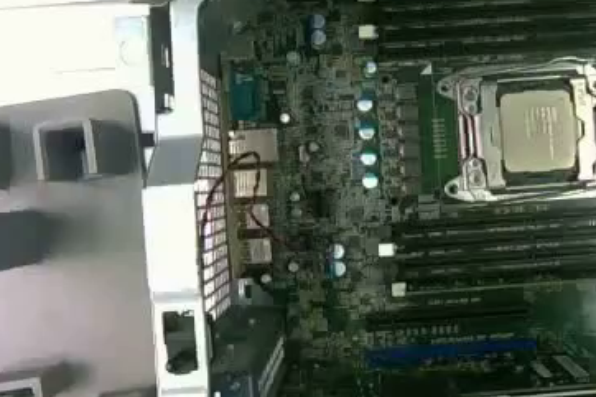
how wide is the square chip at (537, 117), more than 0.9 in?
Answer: Yes
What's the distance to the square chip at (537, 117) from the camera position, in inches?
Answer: 13.9 in
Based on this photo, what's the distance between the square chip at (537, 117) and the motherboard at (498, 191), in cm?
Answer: 4.5 cm
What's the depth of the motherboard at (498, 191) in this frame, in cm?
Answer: 35.4 cm
